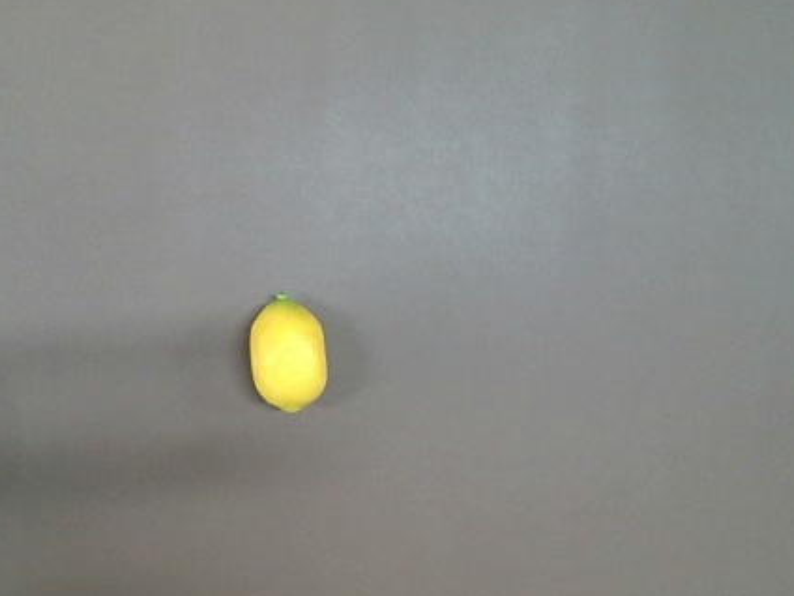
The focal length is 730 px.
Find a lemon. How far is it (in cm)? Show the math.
Location: (287, 351)
Opposite edges: (283, 294), (292, 410)
Apparent size = sqrt((292 - 283)^2 + (410 - 294)^2) = 116 px
True size ≈ 9.1 cm
Depth = focal length * true size / apparent size = 730 * 9.1 / 116 = 57.3 cm
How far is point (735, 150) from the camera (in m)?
0.580
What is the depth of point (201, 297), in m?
0.596
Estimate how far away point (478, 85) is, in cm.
57.1
